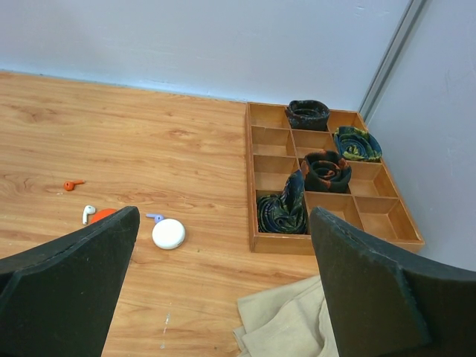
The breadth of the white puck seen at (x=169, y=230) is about 4.9 cm.
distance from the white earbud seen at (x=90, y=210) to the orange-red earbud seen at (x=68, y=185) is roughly 7.4 cm
